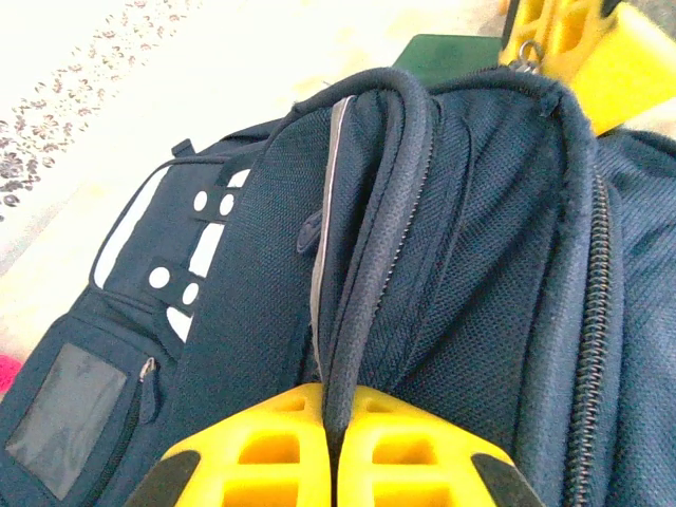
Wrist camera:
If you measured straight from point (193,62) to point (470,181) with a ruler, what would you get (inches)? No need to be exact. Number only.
23
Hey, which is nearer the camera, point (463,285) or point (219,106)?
point (463,285)
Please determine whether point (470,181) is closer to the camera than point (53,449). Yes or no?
Yes.
